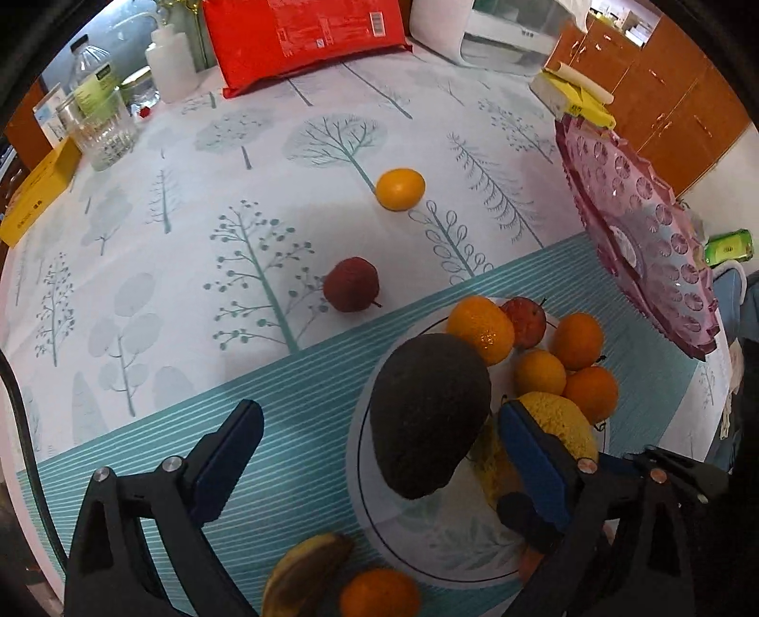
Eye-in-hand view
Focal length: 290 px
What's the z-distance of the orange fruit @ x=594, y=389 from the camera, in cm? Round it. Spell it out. Fourteen centimetres
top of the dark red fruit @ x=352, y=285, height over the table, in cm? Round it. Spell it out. Three centimetres
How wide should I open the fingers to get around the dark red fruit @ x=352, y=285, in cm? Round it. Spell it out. Three centimetres
